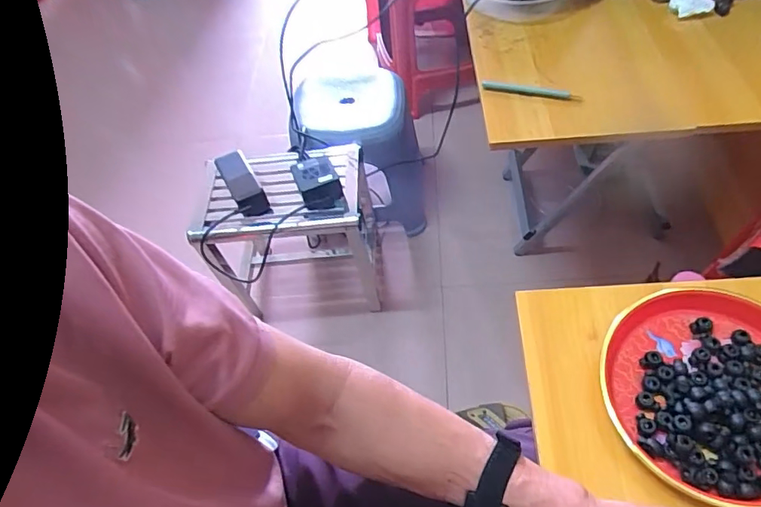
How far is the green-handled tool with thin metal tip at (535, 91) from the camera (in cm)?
75.5
